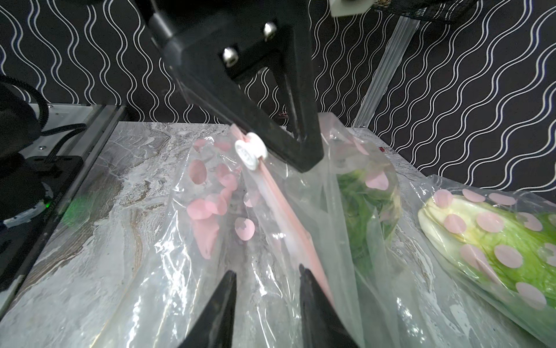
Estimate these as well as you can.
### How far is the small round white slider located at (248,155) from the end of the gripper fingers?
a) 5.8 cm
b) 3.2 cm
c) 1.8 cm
a) 5.8 cm

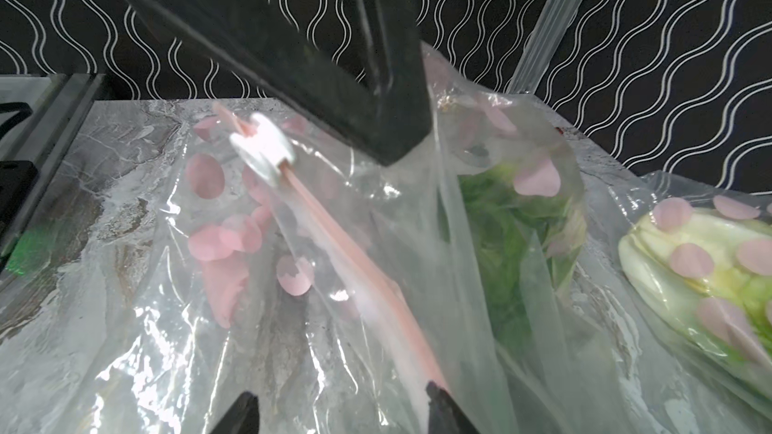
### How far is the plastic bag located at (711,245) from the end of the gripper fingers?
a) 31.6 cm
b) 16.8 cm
a) 31.6 cm

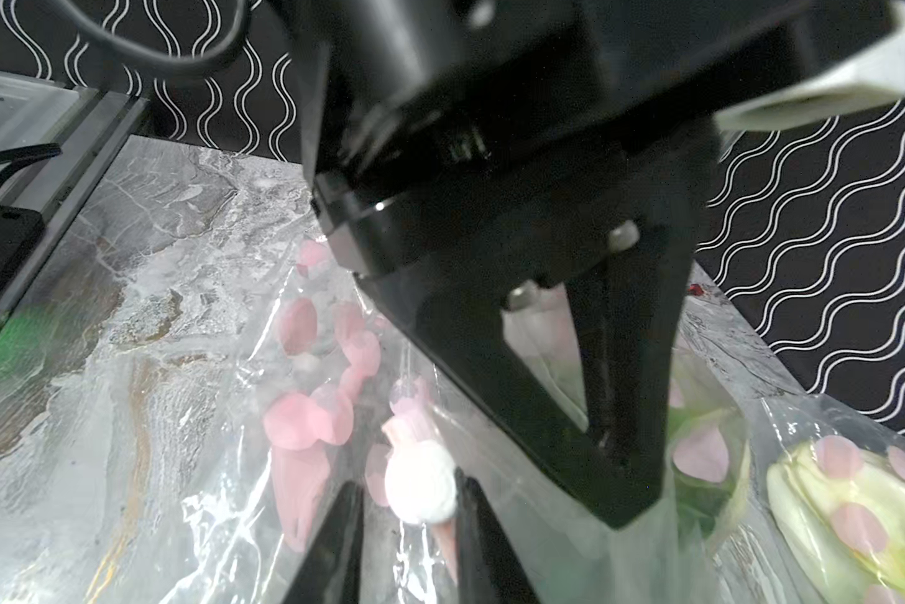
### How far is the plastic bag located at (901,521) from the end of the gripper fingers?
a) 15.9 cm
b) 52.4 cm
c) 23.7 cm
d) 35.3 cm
d) 35.3 cm

